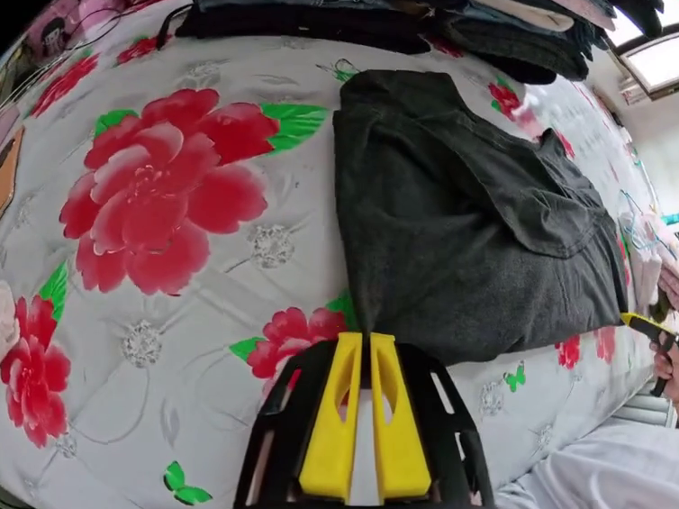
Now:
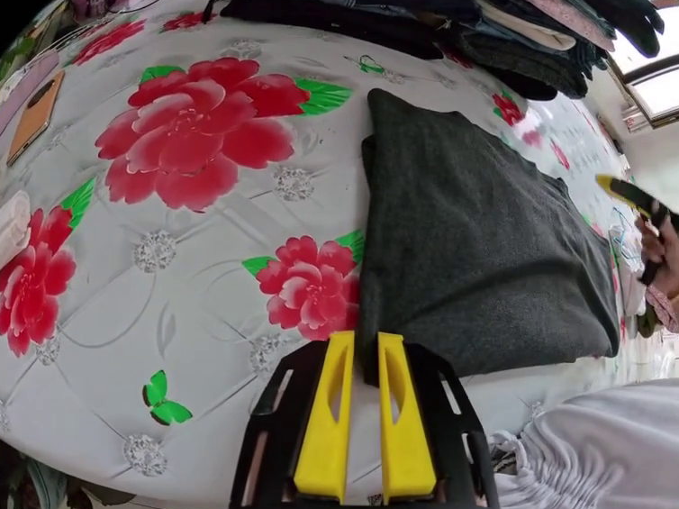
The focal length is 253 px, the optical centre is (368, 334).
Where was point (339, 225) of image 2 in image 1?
[327, 289]
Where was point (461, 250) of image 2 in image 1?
[464, 292]
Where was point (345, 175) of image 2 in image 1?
[328, 223]
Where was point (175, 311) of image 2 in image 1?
[174, 405]
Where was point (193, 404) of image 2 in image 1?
[210, 487]
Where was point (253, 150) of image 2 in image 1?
[221, 211]
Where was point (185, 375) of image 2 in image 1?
[198, 463]
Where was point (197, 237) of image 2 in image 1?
[179, 325]
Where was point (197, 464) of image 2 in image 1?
out of view
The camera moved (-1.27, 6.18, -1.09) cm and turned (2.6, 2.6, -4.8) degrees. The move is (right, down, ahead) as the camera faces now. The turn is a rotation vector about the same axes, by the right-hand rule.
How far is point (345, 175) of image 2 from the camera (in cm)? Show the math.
Same point in image 1: (328, 223)
Lens distortion: too large to triangulate
Estimated depth ≈ 20.5 cm
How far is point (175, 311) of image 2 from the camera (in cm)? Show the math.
Same point in image 1: (174, 405)
Lens distortion: too large to triangulate
Estimated depth ≈ 14.8 cm
